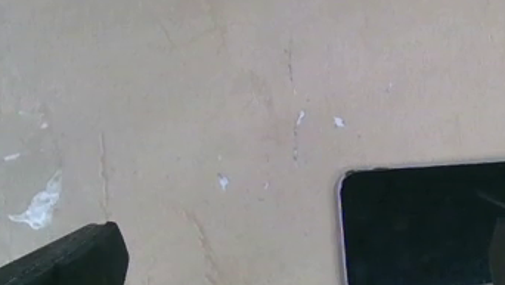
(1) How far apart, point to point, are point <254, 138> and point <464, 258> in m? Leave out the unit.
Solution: 0.133
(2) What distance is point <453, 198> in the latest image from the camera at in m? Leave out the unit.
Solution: 0.344
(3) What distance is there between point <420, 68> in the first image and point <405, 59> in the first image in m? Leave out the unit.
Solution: 0.010
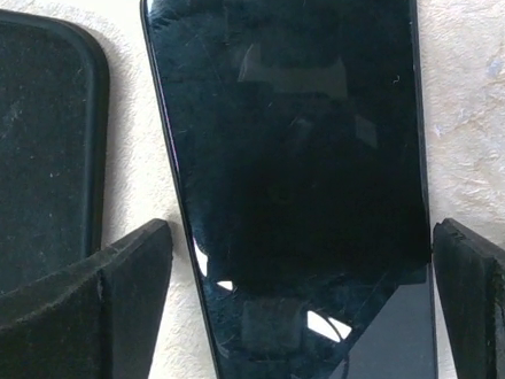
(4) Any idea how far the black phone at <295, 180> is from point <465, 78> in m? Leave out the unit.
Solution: 0.057
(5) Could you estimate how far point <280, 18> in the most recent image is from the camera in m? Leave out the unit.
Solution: 0.128
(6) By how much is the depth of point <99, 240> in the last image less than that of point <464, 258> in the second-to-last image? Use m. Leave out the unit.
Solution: 0.183
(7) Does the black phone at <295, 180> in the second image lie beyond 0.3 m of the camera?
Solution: No.
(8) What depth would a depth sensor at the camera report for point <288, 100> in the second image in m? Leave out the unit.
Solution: 0.135
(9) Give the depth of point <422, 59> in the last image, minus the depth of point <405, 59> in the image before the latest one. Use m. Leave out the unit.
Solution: -0.225
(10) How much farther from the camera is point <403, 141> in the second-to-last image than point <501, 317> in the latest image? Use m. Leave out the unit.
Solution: 0.259
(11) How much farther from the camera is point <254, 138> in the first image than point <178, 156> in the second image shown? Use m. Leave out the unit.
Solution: 0.196
